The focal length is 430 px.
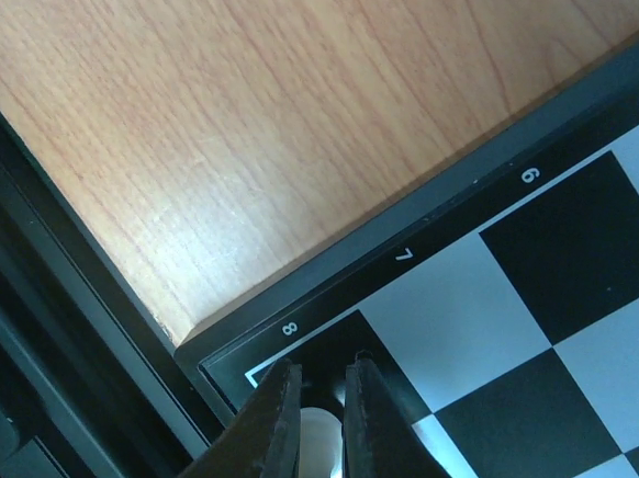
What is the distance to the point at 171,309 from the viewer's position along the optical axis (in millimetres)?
122

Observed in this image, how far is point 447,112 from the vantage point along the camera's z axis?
104 millimetres

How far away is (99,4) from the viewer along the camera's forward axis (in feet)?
0.353

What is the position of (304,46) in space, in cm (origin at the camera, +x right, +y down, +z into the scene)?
(-0.4, -4.7, 10.5)

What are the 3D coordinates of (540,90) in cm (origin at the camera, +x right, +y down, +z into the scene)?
(5.3, -3.6, 10.1)

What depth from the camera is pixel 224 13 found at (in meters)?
0.105

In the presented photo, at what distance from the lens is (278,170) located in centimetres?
11.1

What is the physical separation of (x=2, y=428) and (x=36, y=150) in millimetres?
84

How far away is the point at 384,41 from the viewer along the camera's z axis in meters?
0.103

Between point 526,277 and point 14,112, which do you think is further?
point 14,112

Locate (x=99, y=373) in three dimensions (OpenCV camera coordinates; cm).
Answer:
(-7.7, 4.7, 15.0)

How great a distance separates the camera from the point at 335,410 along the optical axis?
4.13 inches

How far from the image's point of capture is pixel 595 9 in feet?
0.317

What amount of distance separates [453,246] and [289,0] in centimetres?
7.1

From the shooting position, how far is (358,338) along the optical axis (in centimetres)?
10.1

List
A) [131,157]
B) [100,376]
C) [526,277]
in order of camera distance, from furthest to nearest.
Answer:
[100,376]
[131,157]
[526,277]

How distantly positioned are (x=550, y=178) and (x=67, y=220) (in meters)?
0.146

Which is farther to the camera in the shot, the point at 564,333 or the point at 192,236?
the point at 192,236

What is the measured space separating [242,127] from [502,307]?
7.6cm

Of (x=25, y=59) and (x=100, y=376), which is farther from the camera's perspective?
(x=100, y=376)

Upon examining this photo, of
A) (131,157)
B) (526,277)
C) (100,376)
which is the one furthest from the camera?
(100,376)

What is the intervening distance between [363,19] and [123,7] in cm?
6.1

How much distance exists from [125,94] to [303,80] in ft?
0.154
